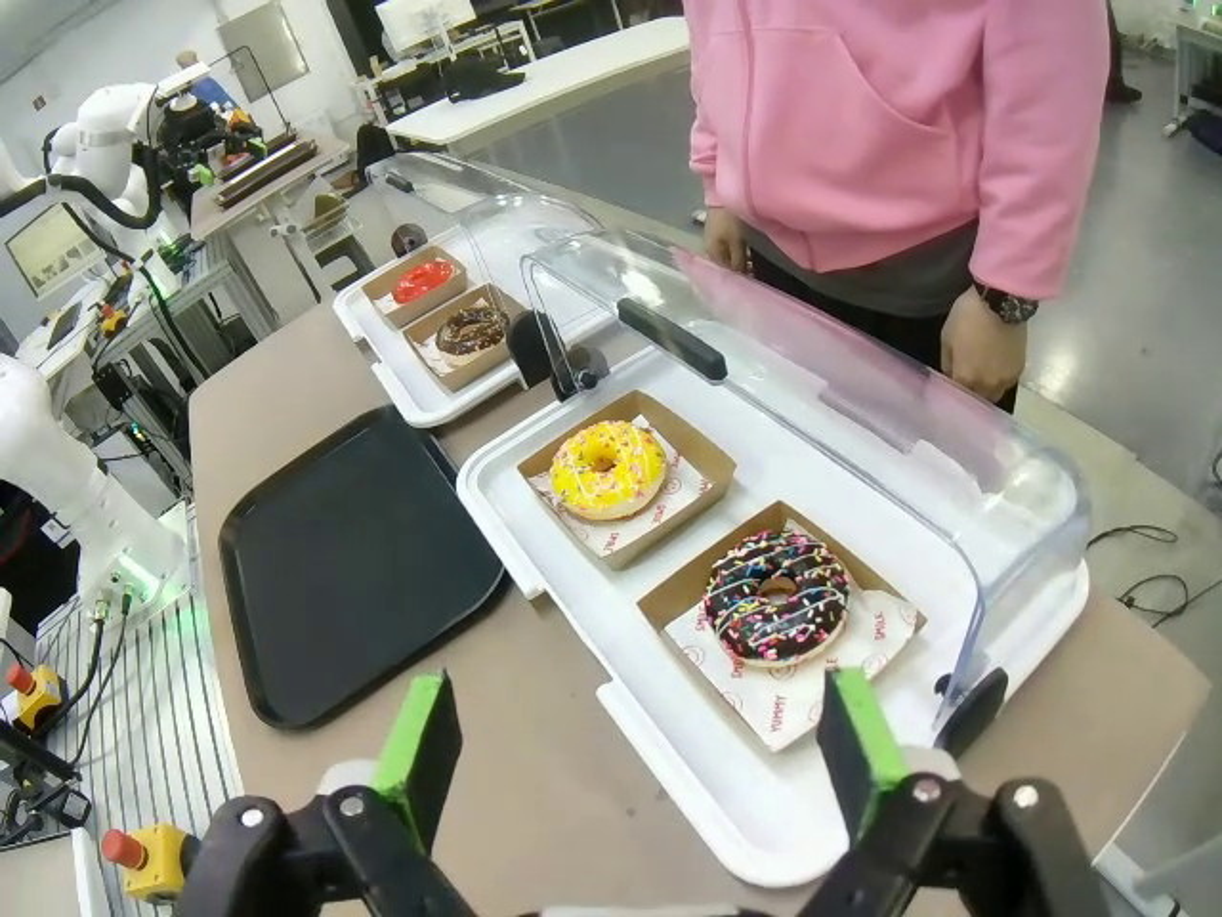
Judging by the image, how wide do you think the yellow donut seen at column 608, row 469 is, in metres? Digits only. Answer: 0.091
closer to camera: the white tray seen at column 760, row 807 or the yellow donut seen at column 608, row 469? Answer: white tray
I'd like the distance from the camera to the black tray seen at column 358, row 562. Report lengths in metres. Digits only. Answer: 0.606
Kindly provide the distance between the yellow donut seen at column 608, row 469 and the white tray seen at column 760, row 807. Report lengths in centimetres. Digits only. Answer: 29.5
